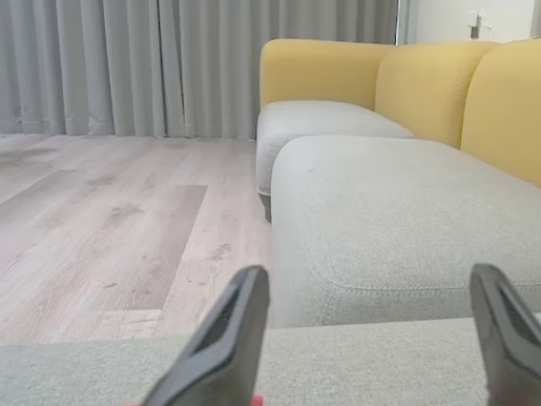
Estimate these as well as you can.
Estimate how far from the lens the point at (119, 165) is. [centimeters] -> 271.7 centimeters.
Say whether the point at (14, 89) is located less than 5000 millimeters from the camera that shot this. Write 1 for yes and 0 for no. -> 1
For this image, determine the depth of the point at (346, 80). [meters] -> 2.745 meters.
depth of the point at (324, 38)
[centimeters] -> 351.3 centimeters.
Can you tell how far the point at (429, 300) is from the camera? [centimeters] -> 57.9 centimeters.
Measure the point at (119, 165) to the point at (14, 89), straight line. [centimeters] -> 128.4 centimeters.
